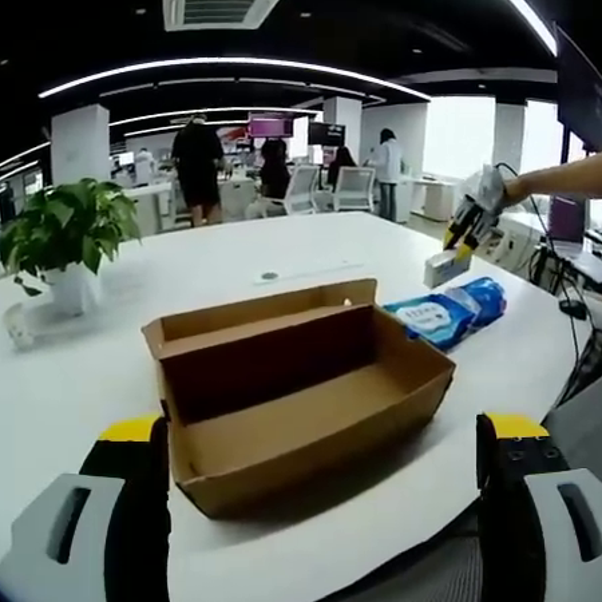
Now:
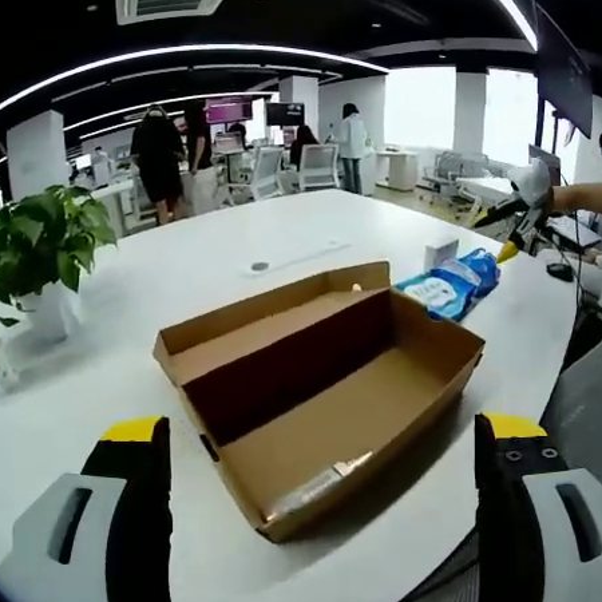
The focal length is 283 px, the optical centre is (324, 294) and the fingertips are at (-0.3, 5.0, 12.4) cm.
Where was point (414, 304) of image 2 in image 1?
[394, 322]
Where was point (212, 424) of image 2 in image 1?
[181, 399]
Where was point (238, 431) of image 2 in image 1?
[209, 412]
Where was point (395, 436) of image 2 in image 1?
[327, 434]
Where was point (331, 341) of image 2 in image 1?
[306, 346]
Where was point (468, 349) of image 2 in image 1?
[436, 370]
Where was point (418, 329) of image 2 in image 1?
[393, 346]
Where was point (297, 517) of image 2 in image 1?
[218, 486]
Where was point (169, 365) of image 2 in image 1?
[157, 343]
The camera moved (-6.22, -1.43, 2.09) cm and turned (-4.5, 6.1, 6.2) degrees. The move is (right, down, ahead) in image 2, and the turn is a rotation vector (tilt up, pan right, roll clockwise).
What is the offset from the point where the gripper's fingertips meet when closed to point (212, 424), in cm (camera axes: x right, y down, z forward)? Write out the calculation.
In image 1: (181, 399)
Lens distortion: too large to triangulate
Depth ≈ 26.4 cm
Right of the camera ≈ -12.1 cm
Down from the camera ≈ 14.1 cm
Offset = (right, down, depth) − fingertips = (-12.1, 14.1, 26.4) − (-0.3, 5.0, 12.4) = (-11.8, 9.1, 14.0) cm
Would closing now pinch that exact spot? no
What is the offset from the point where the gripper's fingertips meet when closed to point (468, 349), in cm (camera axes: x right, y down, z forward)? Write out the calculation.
In image 1: (436, 370)
Lens distortion: too large to triangulate
Depth ≈ 29.7 cm
Right of the camera ≈ 17.0 cm
Down from the camera ≈ 6.5 cm
Offset = (right, down, depth) − fingertips = (17.0, 6.5, 29.7) − (-0.3, 5.0, 12.4) = (17.3, 1.5, 17.3) cm
Would closing now pinch that exact spot? no
